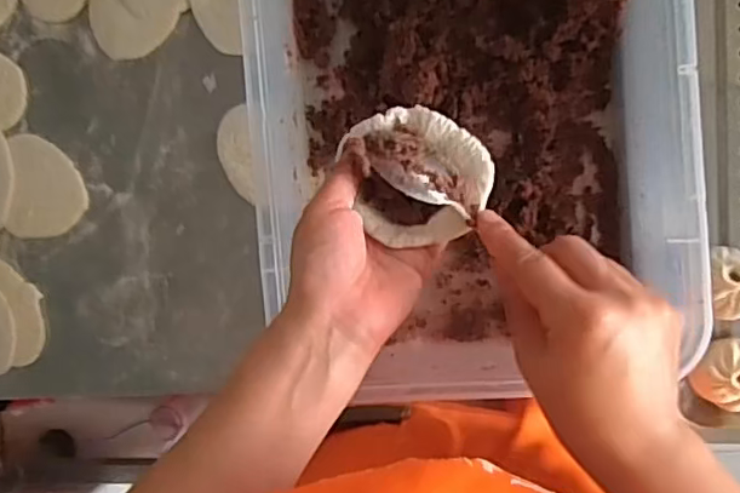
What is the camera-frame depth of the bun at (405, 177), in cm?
38.2
